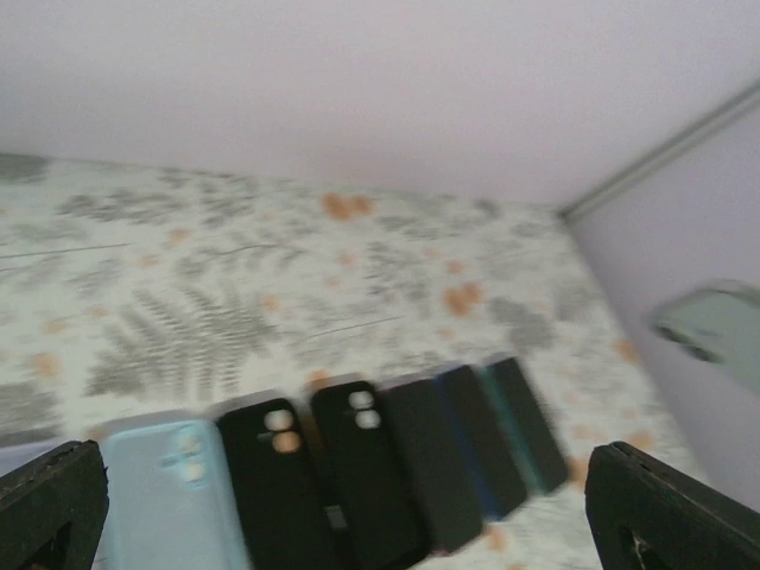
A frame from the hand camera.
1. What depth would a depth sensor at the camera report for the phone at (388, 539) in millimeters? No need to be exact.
398 mm
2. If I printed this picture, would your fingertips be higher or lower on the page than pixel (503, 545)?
higher
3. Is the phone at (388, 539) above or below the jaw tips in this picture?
below
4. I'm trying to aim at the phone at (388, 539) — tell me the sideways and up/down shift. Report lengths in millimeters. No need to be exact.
36 mm to the right / 277 mm down
